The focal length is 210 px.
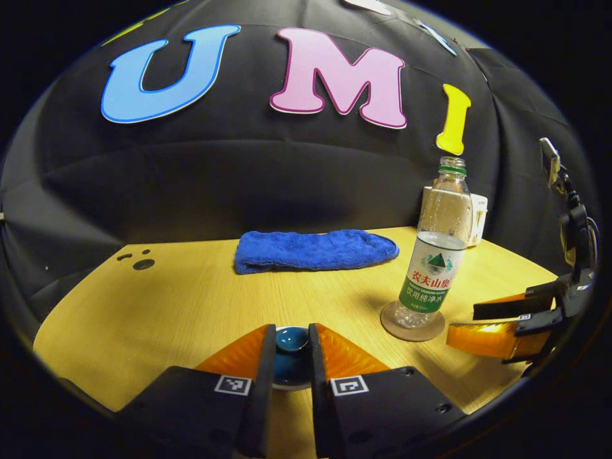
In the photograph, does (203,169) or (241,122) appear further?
(203,169)

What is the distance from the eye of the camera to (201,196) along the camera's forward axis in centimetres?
41.2

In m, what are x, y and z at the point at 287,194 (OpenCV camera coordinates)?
(-0.041, -0.091, 0.462)

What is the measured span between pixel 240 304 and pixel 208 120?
1.265 ft

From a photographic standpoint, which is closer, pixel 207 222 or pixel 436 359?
pixel 436 359

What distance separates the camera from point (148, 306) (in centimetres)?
22.7

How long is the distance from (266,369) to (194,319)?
0.684 feet

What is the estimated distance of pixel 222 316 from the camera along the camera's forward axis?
0.242 meters

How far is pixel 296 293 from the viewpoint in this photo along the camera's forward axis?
0.310 meters

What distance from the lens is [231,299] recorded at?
0.280m

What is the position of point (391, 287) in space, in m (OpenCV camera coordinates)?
(0.149, 0.111, 0.321)

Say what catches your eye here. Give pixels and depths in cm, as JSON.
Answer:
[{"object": "bottle", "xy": [437, 255], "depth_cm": 17.8}, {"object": "lid", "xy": [291, 339], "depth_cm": 11.6}]

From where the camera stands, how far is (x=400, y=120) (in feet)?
1.382

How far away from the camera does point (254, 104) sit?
0.331 m

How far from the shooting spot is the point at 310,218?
20.24 inches

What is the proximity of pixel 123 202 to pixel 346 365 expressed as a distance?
55.3 cm

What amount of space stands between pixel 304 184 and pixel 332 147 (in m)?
0.116

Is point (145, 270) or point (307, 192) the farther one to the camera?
point (307, 192)
